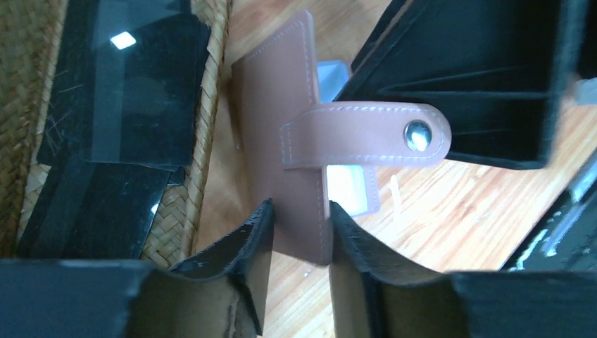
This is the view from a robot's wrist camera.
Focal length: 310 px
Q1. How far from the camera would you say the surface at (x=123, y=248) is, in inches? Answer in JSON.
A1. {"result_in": 6.3}

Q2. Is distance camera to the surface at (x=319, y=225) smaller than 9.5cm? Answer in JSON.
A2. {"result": false}

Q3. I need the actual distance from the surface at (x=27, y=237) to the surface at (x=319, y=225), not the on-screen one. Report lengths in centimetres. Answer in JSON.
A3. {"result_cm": 14.6}

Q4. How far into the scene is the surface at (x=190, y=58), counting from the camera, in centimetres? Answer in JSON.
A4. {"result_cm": 17.1}

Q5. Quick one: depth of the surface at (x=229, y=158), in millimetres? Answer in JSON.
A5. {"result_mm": 185}

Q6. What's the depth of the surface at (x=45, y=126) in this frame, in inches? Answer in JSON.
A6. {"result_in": 6.0}

